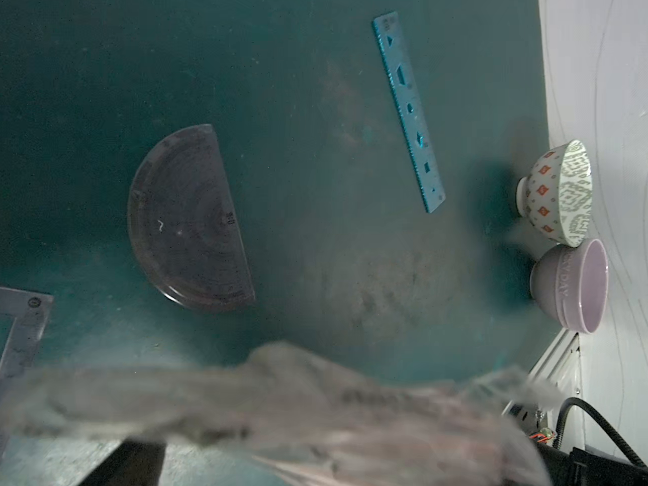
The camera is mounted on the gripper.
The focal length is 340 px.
**Question:** Tell me how far the end effector's fingertips are from the lilac bowl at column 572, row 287.
(a) 78.6 cm (b) 43.3 cm
**Answer:** b

**Question:** Tell me whether the protractor is above or below the gripper axis in the wrist view, and how far.
(a) 2.1 cm up (b) 2.1 cm down
**Answer:** a

**Question:** For the fingers to point straight at the blue ruler, how much horizontal and vertical travel is needed?
(a) 8.3 cm to the right, then 5.9 cm up (b) 8.3 cm to the right, then 5.9 cm down (c) 8.3 cm to the left, then 5.9 cm down (d) 8.3 cm to the left, then 5.9 cm up
**Answer:** a

**Question:** Should the jaws be shifted right to match up with the protractor?
(a) No (b) Yes
**Answer:** a

**Question:** Going 20 cm along the direction the fingers point: short of the protractor still?
(a) Yes (b) No
**Answer:** b

